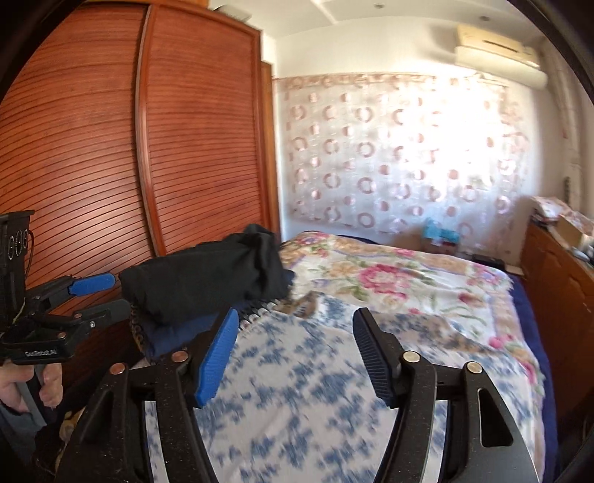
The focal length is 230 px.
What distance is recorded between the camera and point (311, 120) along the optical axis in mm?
1836

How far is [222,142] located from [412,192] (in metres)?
1.495

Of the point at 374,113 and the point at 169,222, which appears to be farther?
the point at 374,113

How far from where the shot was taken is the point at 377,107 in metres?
1.525

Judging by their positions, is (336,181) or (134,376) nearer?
(134,376)

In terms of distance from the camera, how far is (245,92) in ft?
3.404

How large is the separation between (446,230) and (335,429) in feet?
6.139

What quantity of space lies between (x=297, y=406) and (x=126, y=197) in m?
0.878

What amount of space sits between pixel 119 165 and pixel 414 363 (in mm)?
963

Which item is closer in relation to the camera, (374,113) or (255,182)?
(255,182)

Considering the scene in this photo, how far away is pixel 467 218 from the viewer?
1492mm

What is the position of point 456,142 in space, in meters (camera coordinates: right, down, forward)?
(1.258, -0.871, 1.319)

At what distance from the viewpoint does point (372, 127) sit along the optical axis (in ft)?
5.323

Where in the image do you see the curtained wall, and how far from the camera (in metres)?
(390,155), 1.654 metres

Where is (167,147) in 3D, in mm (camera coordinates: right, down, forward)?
(-526, -428, 750)

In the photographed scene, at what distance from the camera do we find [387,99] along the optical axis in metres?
1.454

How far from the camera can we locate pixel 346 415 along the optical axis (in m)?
0.296

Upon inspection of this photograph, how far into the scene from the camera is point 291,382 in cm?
36.7
